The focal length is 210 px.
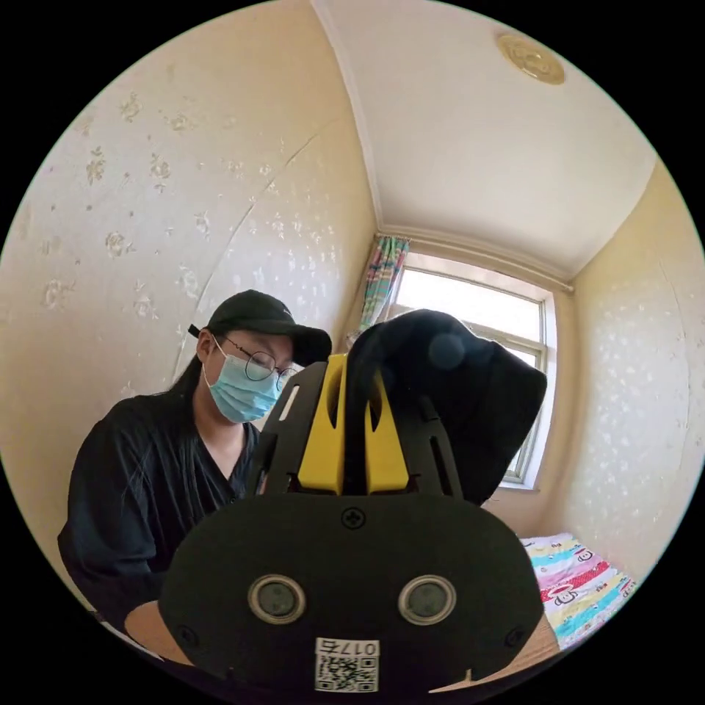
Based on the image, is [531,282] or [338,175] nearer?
[338,175]

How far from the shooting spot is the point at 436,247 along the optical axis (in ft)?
5.639

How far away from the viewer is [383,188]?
145.7 centimetres

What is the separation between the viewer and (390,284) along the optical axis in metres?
1.658

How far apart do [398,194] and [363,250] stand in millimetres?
640

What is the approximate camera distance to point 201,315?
1.865 feet

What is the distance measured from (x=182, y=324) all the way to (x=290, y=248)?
60.9 centimetres

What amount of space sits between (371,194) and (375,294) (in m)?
0.975

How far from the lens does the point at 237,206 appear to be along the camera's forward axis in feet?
1.789

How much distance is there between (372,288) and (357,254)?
0.315 meters

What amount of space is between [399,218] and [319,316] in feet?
4.583

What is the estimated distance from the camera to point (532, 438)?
4.409 ft

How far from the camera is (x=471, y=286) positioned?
1.861m

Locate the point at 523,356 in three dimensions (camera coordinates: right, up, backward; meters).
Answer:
(1.646, 0.042, -1.589)

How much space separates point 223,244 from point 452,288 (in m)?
2.016

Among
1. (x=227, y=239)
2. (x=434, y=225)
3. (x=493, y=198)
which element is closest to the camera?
(x=227, y=239)

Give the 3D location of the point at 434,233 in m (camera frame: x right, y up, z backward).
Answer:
(0.810, 1.260, -1.729)

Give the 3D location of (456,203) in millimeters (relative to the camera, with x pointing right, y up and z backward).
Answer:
(906, 1372, -1356)

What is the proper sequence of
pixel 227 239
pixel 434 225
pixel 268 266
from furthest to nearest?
pixel 434 225
pixel 268 266
pixel 227 239

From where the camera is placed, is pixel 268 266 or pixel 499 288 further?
pixel 499 288

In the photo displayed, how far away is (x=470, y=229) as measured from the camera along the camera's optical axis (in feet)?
5.082

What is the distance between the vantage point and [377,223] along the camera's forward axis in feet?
5.926

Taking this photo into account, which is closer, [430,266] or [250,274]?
[250,274]
